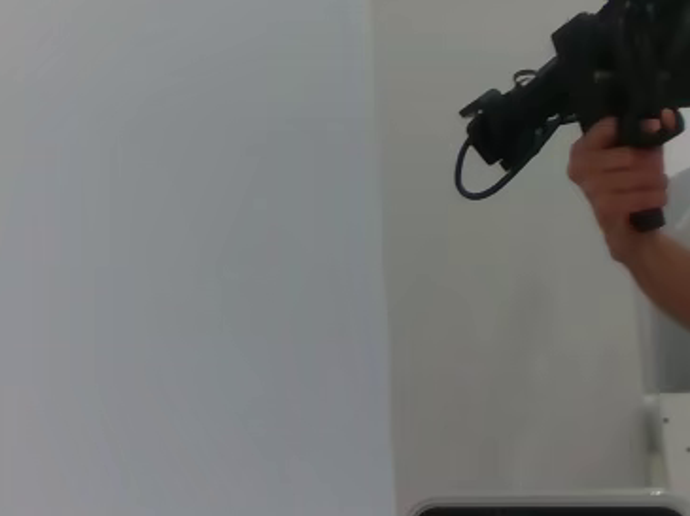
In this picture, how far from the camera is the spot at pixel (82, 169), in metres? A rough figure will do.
The depth is 0.82 metres.
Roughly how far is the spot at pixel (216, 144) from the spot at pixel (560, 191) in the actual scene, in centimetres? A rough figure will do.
Just about 105 centimetres.
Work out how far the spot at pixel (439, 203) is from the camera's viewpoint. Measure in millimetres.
About 1812 millimetres.
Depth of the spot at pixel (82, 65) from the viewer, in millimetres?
That's 835 millimetres.
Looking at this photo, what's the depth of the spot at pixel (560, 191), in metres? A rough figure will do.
It's about 1.79 metres away.
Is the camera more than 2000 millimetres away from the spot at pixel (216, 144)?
no
